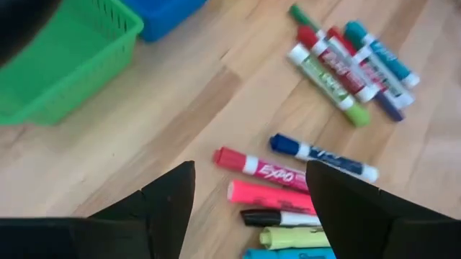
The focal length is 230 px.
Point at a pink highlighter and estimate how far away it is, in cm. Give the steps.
Pixel: (248, 193)
Edges: (270, 207), (274, 187)
Apparent span = sqrt((274 - 270)**2 + (207 - 187)**2) = 20 px
Actual span ~ 1.8 cm
Distance from the camera = focal length * actual span / apparent span = 230 * 1.8 / 20 = 20.7 cm
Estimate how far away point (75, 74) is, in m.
0.15
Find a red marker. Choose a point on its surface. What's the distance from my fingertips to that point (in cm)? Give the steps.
Where the fingertips would meet: at (253, 172), depth ~ 11.0 cm
Red marker: at (349, 78), depth ~ 27.5 cm
Forward = object depth - fingertip depth = 27.5 - 11.0 = 16.5 cm
Right of the fingertips ~ 13.0 cm
Down from the fingertips ~ -8.3 cm
Total distance = sqrt(forward**2 + right**2 + down**2) = sqrt(16.5**2 + 13.0**2 + (-8.3)**2) = 22.6 cm
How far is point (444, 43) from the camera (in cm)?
37.4
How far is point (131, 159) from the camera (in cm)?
19.9
